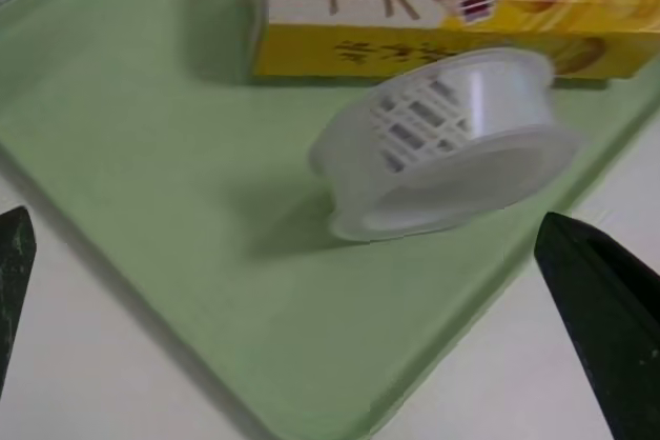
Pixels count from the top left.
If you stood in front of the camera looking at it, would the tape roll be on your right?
no

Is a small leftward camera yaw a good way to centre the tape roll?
no

